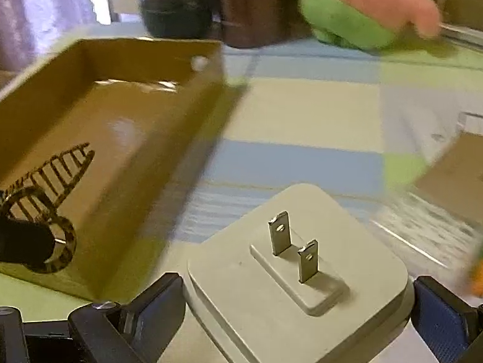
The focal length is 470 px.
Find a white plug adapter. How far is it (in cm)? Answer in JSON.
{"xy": [298, 295], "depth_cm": 11.7}
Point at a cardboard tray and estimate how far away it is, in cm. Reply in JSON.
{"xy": [146, 102], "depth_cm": 54.4}
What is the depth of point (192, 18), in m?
0.669
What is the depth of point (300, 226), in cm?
13.5
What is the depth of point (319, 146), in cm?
46.5
